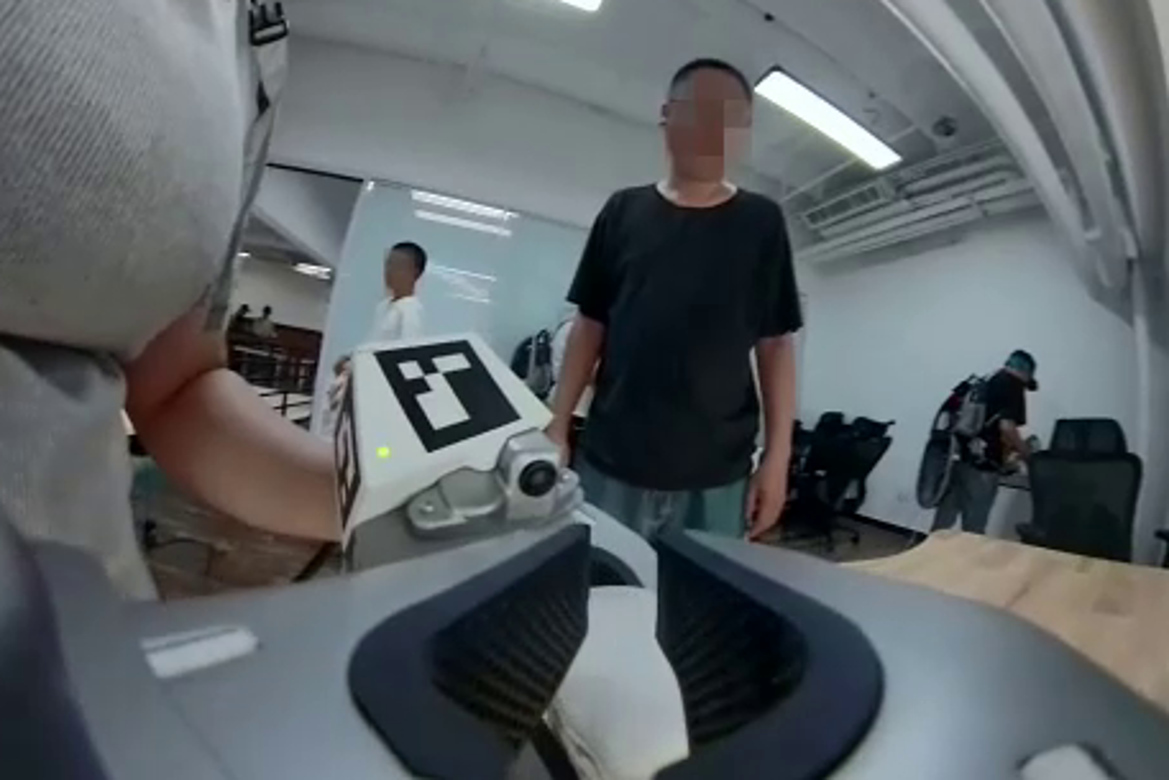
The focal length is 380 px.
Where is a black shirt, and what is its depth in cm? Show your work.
Pixel: (679, 336)
Opposite edges: (685, 208), (685, 489)
Apparent size = 489 - 208 = 281 px
Physical size ≈ 57.7 cm
Distance = focal length * physical size / apparent size = 380 * 57.7 / 281 = 78.0 cm
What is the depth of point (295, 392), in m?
3.709
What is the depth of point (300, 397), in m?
3.728
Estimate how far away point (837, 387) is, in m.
3.684
